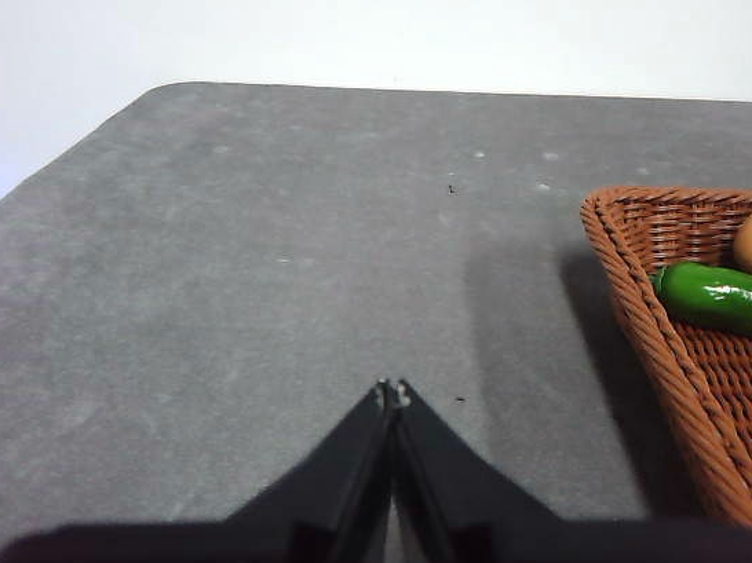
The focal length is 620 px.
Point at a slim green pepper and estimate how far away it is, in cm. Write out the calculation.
Pixel: (716, 298)
Edge pixels: (732, 330), (746, 274)
Apparent size = √((746 - 732)² + (330 - 274)²) = 58 px
True size ≈ 3.1 cm
Distance = focal length · true size / apparent size = 620 · 3.1 / 58 = 33.1 cm
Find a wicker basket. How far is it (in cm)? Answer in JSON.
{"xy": [741, 398], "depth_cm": 30.1}
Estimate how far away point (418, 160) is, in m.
0.572
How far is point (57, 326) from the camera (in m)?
0.353
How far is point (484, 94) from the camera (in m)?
0.751
